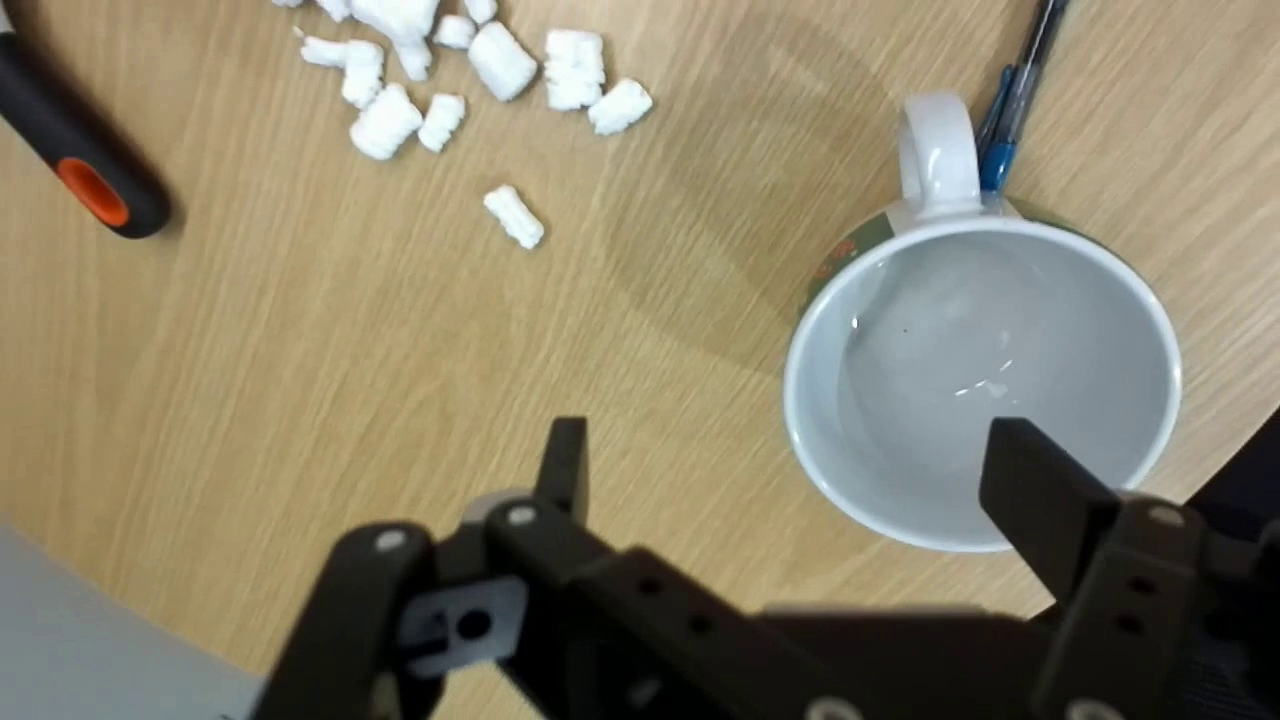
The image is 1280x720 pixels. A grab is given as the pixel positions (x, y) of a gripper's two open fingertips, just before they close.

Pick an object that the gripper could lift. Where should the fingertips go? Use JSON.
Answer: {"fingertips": [[820, 238], [866, 278]]}

